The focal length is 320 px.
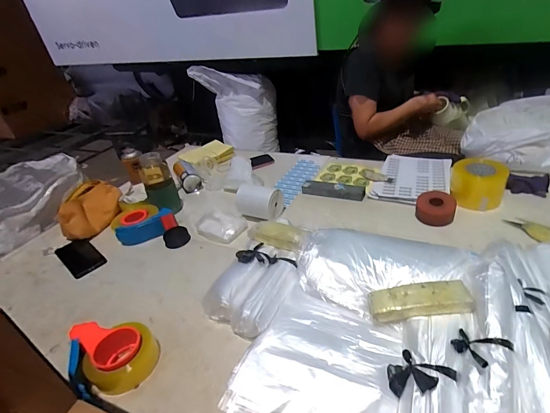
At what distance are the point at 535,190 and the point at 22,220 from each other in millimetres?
1527

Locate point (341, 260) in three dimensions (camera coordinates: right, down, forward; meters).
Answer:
(0.138, 0.112, 0.648)

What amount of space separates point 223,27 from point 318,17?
63.8cm

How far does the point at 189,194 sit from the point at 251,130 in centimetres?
135.7

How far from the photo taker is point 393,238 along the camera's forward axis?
2.232 ft

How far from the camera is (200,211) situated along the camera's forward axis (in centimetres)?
113.7

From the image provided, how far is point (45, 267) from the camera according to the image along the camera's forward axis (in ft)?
3.034

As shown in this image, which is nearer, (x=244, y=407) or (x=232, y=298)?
(x=244, y=407)

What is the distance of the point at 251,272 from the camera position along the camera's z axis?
0.705 m

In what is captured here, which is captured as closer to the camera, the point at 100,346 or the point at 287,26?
the point at 100,346

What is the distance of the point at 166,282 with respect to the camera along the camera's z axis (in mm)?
805

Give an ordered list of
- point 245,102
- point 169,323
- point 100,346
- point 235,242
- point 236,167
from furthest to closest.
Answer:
point 245,102 > point 236,167 > point 235,242 > point 169,323 > point 100,346

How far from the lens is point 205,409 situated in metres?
0.532

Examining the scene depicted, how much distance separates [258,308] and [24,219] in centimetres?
86.2

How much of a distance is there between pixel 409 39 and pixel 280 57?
1.093 m

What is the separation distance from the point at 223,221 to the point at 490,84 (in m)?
2.221

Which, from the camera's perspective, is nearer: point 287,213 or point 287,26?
point 287,213

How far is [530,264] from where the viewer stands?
59.8 cm

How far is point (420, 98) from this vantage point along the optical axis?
126.6 centimetres

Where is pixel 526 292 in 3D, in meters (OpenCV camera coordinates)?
(0.460, 0.157, 0.539)

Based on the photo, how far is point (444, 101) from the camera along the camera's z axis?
128.8 centimetres

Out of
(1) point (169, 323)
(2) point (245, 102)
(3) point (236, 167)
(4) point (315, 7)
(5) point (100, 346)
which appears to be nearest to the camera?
(5) point (100, 346)

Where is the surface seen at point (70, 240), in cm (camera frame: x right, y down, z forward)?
(-58.5, 9.7, 98.8)
